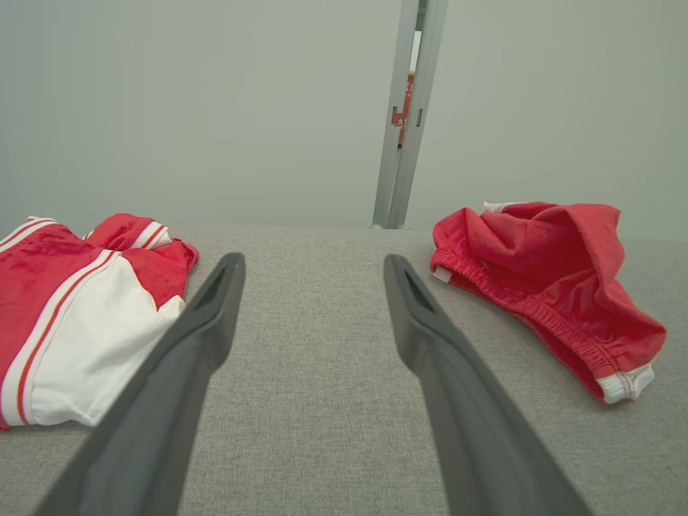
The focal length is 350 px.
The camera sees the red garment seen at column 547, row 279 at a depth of 12.0 inches.
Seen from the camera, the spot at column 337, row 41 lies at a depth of 24.8 inches.
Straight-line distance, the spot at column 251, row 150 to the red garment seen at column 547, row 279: 23.1 inches.
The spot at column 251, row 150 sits 27.7 inches from the camera.
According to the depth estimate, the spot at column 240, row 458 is 8.0 inches from the camera.
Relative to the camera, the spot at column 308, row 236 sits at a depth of 17.8 inches.
